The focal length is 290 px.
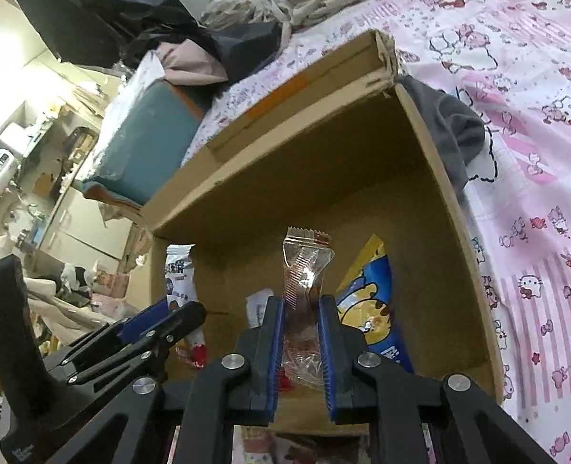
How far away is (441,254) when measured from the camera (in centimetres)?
20.1

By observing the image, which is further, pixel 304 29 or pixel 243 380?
pixel 304 29

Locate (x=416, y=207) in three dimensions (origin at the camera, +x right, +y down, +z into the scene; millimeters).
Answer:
(107, -20, 223)

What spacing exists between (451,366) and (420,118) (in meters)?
0.168

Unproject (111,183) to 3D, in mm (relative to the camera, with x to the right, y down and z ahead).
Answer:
(-368, -101, 536)

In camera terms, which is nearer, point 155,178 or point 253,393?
point 253,393

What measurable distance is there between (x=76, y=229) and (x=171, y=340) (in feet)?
8.695

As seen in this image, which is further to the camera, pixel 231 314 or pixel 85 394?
pixel 231 314

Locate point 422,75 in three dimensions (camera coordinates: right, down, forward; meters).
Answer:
(0.169, -0.196, 0.300)

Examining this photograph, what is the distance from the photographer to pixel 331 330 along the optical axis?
9.4 cm

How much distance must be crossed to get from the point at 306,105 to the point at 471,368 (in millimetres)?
327

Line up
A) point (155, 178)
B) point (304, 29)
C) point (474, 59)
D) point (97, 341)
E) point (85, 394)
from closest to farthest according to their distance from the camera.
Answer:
point (85, 394) → point (97, 341) → point (474, 59) → point (155, 178) → point (304, 29)

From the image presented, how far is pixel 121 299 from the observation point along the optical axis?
203.0 centimetres

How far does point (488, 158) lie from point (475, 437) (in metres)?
0.245

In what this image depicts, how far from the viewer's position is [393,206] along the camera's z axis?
23.7 centimetres

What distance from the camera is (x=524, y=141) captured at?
0.184 metres

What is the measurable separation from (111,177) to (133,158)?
0.083m

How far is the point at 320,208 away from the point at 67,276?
2.425 metres

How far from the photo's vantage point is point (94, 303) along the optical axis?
1.884 m

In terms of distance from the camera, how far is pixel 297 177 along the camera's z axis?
0.233 metres

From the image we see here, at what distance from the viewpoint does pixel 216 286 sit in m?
0.342

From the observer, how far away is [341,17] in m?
0.605

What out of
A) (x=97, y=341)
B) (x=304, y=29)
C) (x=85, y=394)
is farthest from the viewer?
(x=304, y=29)
